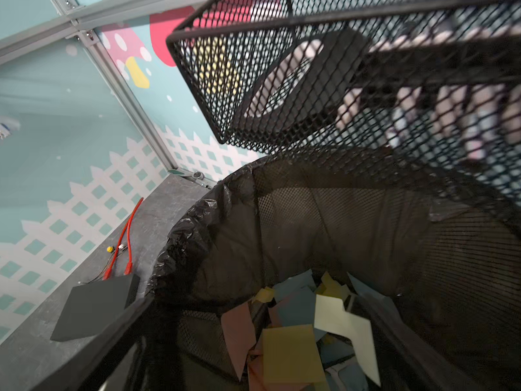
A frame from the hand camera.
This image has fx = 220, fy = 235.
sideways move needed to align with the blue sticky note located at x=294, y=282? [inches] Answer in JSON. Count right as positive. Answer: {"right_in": 2.7}
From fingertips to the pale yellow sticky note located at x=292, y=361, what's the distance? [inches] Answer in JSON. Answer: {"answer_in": 10.5}
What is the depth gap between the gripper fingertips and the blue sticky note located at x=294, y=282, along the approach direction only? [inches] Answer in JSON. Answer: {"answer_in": 8.2}
